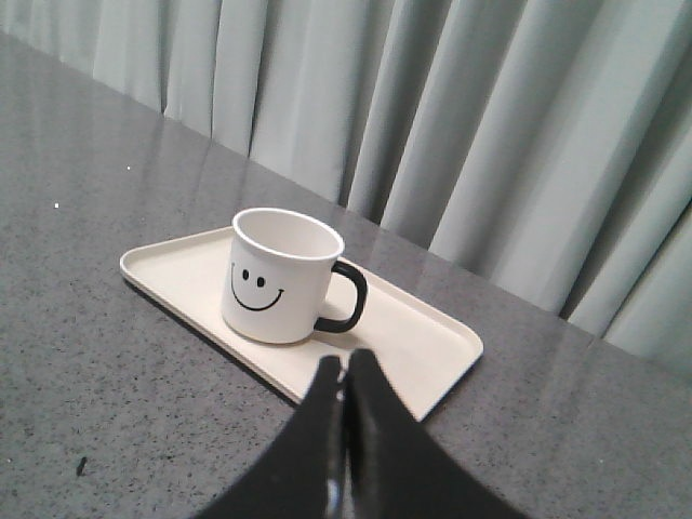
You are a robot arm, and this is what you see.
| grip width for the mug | 11 centimeters |
